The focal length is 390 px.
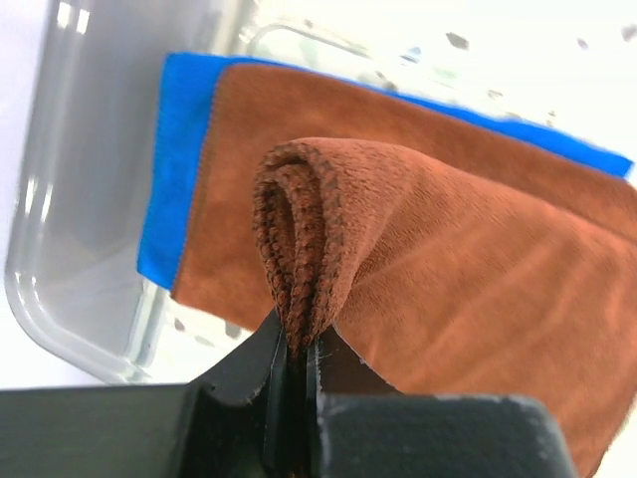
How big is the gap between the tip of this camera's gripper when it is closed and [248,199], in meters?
0.116

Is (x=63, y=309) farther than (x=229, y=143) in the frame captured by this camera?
Yes

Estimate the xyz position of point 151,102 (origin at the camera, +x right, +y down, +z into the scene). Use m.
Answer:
(-0.113, -0.092, 0.252)

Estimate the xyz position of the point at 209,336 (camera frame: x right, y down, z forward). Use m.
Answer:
(-0.095, 0.078, 0.320)

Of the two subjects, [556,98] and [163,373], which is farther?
[163,373]

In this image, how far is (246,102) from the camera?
0.237 metres

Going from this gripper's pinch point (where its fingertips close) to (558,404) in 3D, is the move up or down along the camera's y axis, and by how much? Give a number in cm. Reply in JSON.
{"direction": "down", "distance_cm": 7.1}

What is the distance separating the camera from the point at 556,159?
217 mm

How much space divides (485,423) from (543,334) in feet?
0.727

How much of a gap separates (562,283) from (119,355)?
354 mm

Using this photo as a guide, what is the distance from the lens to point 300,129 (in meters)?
0.233

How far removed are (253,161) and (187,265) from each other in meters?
0.080

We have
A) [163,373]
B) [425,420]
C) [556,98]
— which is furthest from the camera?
[163,373]

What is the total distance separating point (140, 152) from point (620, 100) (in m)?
0.309

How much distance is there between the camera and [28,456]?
3.0 cm

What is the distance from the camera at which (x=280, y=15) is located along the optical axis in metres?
0.261

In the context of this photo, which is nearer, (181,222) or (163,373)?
(181,222)

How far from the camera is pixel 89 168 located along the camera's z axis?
0.229m

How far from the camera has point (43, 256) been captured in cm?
22.9

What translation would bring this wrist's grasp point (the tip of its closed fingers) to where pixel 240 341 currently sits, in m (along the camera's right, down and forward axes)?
(-0.061, 0.056, 0.167)

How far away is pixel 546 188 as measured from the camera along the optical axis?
218 millimetres

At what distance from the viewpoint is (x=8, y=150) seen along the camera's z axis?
205 mm

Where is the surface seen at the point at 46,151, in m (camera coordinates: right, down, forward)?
(-0.146, -0.047, 0.201)

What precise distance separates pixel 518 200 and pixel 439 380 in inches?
4.31

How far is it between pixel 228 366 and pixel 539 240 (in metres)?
0.187

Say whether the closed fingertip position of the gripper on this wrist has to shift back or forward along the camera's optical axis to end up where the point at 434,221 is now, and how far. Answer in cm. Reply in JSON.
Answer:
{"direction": "forward", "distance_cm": 3.0}

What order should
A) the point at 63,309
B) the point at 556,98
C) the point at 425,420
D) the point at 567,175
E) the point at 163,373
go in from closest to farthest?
the point at 425,420
the point at 567,175
the point at 556,98
the point at 63,309
the point at 163,373
